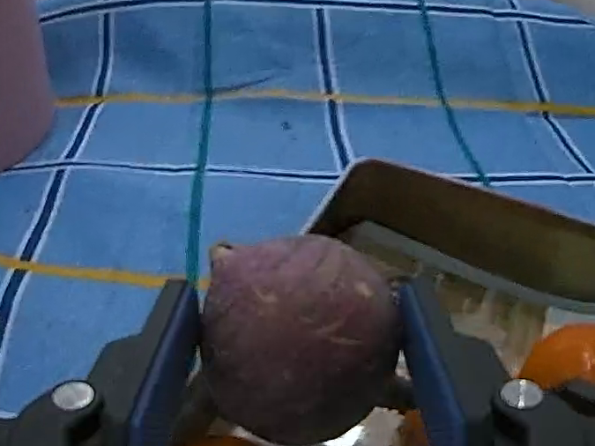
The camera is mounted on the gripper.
Q1. If you walked around to the far side and faced the camera, would the small fruit at pixel 584,351 be on your left or right relative to the purple fruit at pixel 301,343? Answer in JSON.
A1. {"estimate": "left"}

Q2. Hit the small fruit at pixel 584,351 sideways toward the nearest side edge of the frame. Which way is that, right or left? Answer in JSON.
A2. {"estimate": "right"}

